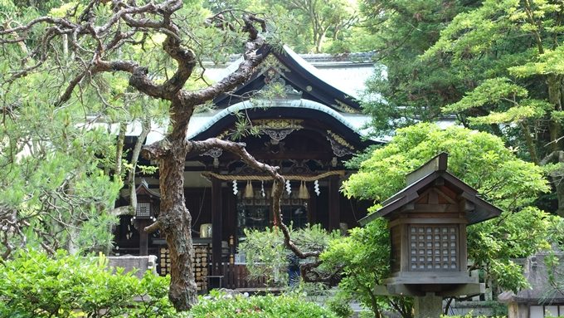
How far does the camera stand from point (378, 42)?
18.6m

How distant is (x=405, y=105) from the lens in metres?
17.2

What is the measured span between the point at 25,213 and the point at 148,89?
9.08 feet

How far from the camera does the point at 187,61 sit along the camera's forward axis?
7.75 meters

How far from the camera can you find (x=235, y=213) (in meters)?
20.6

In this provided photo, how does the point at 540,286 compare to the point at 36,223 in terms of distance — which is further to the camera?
the point at 540,286

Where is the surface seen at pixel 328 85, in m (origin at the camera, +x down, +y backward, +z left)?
(-1.76, -19.56, -1.13)

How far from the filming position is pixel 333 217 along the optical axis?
63.3ft

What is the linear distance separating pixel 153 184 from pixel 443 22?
8.73 metres

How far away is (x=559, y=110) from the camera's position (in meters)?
14.6

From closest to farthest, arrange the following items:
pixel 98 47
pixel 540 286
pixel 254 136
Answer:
1. pixel 98 47
2. pixel 540 286
3. pixel 254 136

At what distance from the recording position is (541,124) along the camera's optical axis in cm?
1585

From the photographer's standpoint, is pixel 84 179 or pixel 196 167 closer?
pixel 84 179

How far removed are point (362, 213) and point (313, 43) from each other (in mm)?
15794

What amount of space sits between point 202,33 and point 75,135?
1709 mm

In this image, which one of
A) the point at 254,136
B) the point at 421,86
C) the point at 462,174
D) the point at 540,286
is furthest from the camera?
the point at 254,136

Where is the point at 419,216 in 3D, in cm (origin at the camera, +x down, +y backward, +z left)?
(68, -967, -164)

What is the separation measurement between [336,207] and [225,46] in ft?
36.6

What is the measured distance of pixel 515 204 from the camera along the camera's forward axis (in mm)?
11031

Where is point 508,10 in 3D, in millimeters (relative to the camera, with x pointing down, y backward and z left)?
(-2475, -13500, -3781)

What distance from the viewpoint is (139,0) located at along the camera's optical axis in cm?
1465

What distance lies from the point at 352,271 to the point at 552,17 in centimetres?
762
